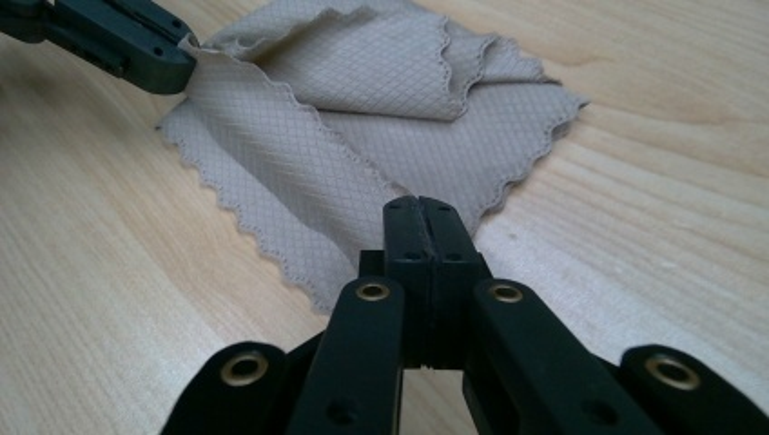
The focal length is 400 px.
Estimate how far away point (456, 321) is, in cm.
7.6
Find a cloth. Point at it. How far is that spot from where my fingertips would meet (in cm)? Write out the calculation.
Where the fingertips would meet: at (415, 240), depth ~ 11.2 cm
Cloth: at (356, 106), depth ~ 14.3 cm
Ahead = object depth - fingertip depth = 14.3 - 11.2 = 3.1 cm
Right of the fingertips ~ -1.9 cm
Down from the fingertips ~ -4.7 cm
Distance = sqrt(ahead**2 + right**2 + down**2) = sqrt(3.1**2 + (-1.9)**2 + (-4.7)**2) = 5.9 cm
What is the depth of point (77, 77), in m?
0.190
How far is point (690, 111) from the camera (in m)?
0.143
